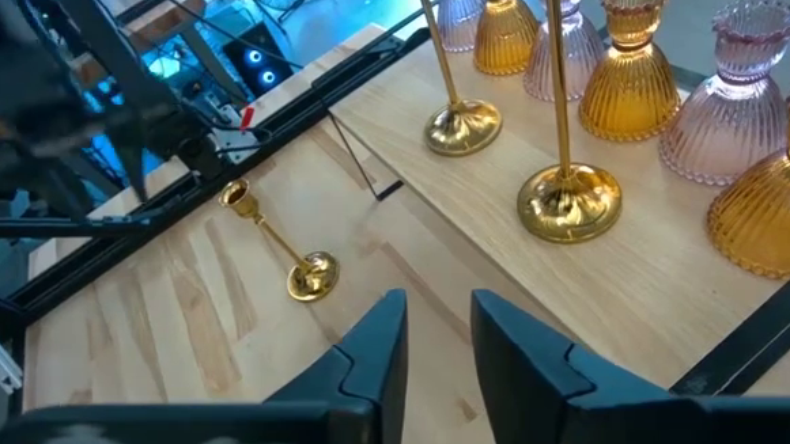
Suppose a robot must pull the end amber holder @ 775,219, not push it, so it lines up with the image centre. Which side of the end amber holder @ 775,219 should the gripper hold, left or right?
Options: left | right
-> left
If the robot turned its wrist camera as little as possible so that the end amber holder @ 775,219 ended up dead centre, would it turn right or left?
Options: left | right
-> right
